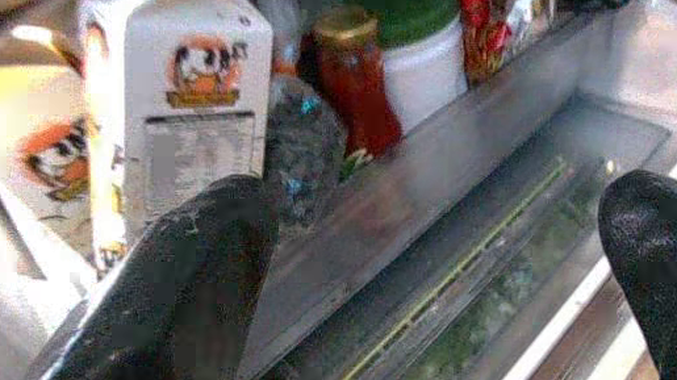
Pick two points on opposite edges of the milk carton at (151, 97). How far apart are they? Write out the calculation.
Real size ≈ 8.2 cm
Endpoints: (87, 101), (267, 90)
Size in the image = √((267 − 87)² + (101 − 90)²) = 180 px
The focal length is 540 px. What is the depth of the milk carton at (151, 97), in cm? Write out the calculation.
Distance from the camera = focal length × real size / size in the image = 540 × 8.2 / 180 = 24.6 cm
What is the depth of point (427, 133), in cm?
38.7
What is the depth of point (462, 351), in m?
0.376
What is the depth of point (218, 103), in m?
0.252
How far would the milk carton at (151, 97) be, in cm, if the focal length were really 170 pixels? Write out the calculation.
Distance from the camera = focal length × real size / size in the image = 170 × 8.2 / 180 = 7.7 cm
